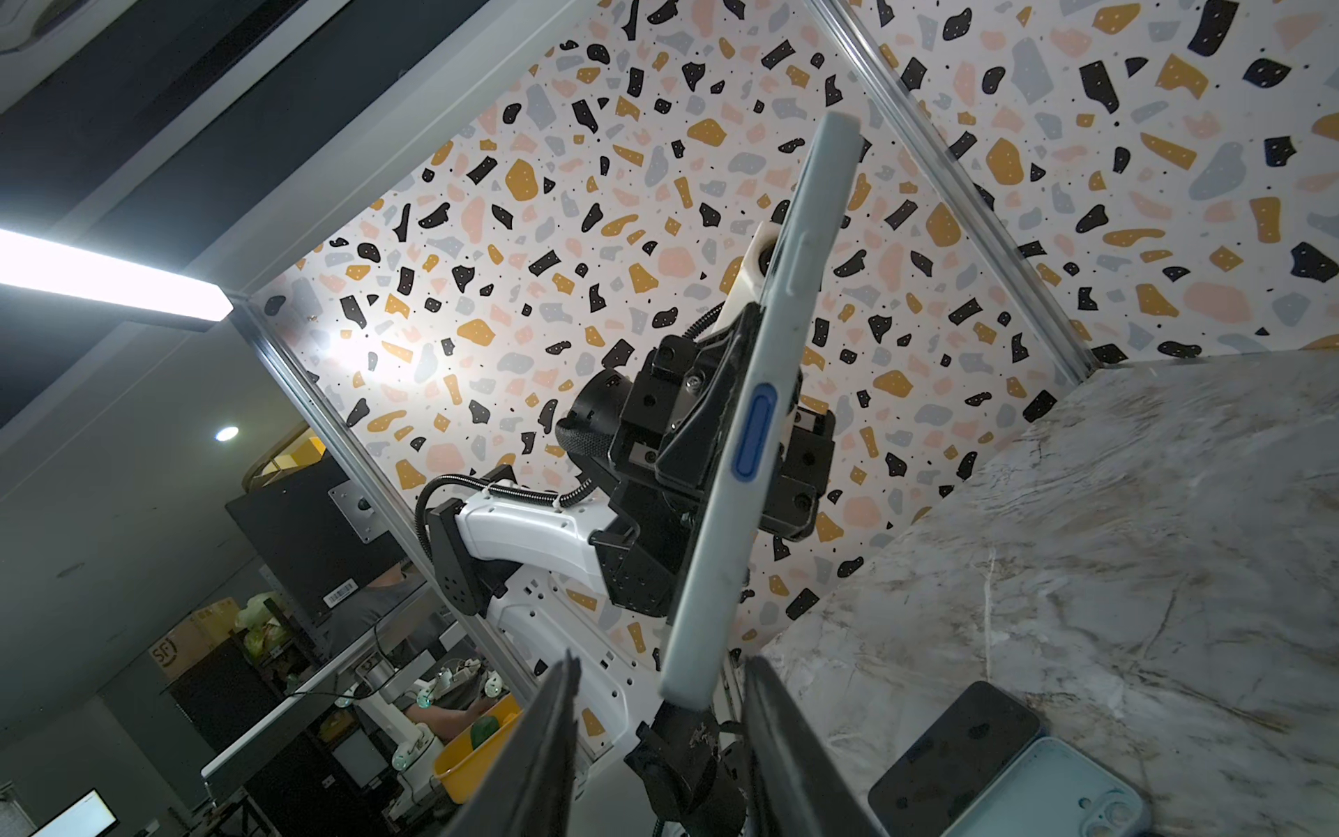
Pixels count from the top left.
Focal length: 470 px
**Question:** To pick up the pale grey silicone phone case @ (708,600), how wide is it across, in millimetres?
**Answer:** 11 mm

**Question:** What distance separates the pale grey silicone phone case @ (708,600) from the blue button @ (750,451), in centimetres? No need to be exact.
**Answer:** 3 cm

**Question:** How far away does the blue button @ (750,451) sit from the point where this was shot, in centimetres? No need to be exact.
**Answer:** 10 cm

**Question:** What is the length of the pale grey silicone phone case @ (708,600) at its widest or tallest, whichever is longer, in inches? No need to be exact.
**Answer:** 6 in

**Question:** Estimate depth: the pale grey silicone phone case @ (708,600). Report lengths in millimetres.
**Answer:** 89 mm

